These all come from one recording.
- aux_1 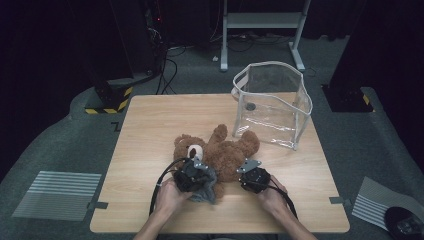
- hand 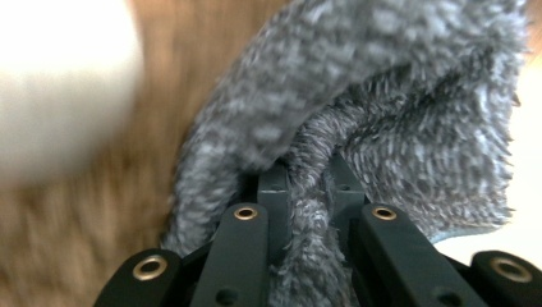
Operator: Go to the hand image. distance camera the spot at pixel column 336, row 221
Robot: 8.3 centimetres.
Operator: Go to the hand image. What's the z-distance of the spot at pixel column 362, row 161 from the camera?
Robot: 10.6 centimetres.
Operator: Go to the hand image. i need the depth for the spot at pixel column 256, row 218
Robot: 7.1 centimetres.
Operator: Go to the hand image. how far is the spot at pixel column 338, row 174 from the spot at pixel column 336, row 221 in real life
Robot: 1.5 centimetres.
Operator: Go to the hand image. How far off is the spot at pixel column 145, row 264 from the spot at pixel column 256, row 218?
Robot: 2.7 centimetres.
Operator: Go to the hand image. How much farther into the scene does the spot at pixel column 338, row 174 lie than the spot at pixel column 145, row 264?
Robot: 2.8 centimetres.
